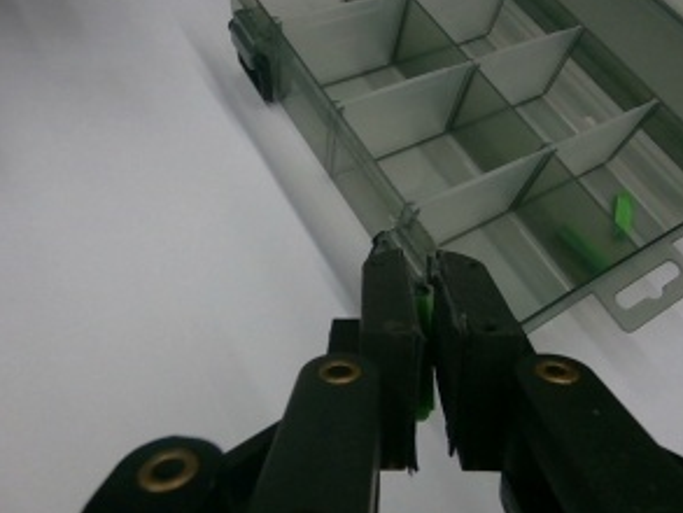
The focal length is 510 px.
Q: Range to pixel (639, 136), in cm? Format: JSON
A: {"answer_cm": 21.8}
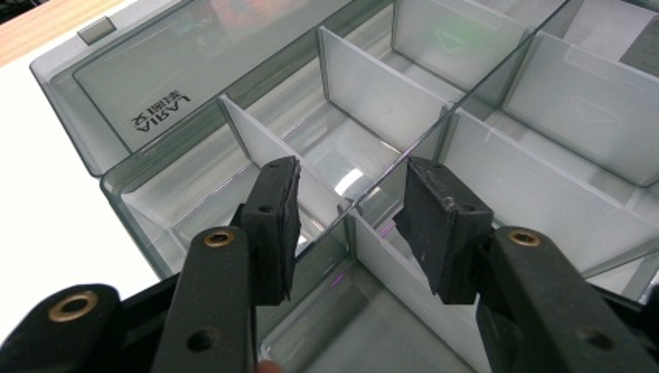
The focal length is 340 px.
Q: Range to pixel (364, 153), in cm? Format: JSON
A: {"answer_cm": 15.1}
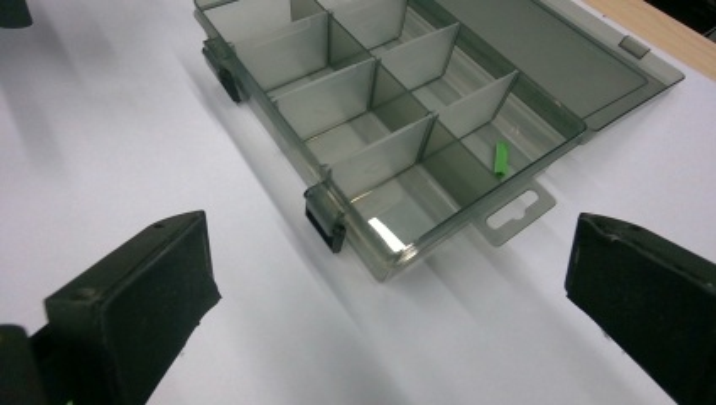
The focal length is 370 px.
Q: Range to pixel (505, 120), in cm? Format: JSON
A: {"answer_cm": 23.8}
